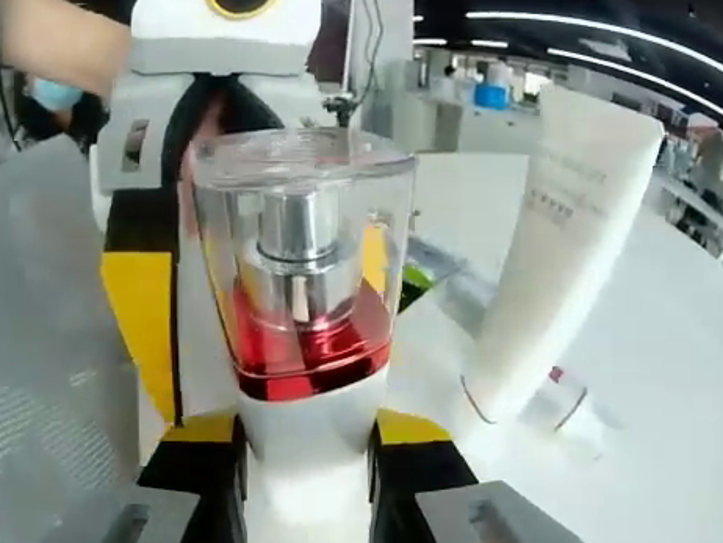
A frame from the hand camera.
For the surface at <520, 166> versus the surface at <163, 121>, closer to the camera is the surface at <163, 121>.
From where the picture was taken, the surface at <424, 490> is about 6.7cm away.
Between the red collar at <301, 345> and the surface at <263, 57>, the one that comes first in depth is the red collar at <301, 345>.
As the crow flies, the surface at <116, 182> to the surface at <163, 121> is 2.8cm.
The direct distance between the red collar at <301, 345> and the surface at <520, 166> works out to 92.4cm.
